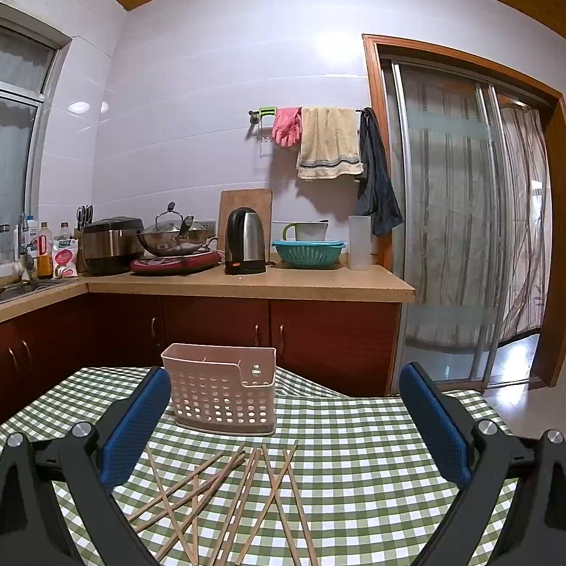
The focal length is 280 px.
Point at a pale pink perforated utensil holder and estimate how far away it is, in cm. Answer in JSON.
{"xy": [223, 393], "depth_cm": 42.1}
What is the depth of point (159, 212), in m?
1.386
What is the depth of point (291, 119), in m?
1.093
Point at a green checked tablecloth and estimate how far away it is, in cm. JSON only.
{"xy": [365, 458], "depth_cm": 37.4}
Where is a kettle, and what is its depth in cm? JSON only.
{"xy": [246, 239], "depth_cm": 94.5}
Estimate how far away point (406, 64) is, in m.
1.138
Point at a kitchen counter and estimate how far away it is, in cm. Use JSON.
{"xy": [246, 279], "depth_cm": 86.3}
